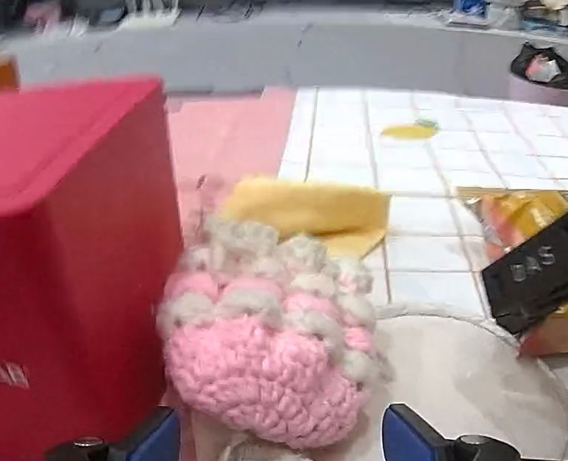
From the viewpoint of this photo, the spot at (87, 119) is 16.9 cm away.
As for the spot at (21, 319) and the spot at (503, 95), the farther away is the spot at (503, 95).
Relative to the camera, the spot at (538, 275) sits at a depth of 17.3 cm.
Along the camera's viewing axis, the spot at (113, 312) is 16.6 cm out.
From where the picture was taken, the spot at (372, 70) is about 160.3 cm away.
